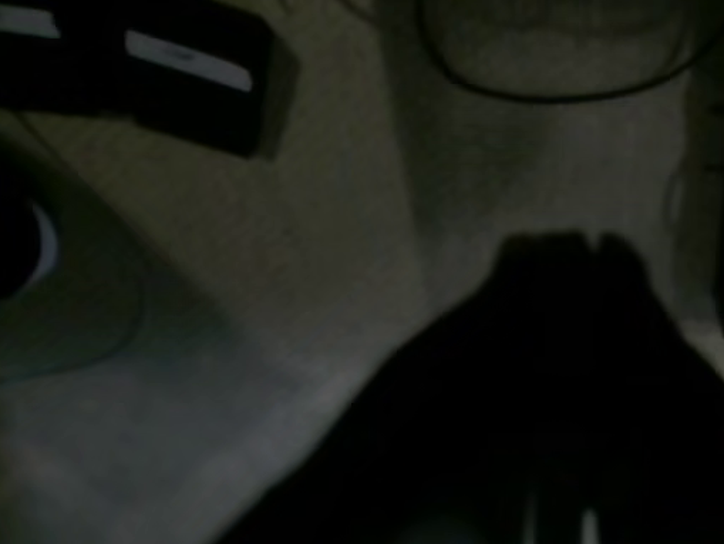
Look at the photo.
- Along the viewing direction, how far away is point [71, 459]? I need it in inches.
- Approximately 41.5 inches
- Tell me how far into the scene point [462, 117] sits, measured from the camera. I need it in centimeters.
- Approximately 65.4 centimeters
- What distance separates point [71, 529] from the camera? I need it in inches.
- Approximately 45.4 inches
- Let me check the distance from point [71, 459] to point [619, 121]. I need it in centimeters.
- Approximately 79.7 centimeters
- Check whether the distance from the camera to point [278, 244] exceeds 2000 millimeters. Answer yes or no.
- No
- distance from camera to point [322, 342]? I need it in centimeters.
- Approximately 83.8 centimeters
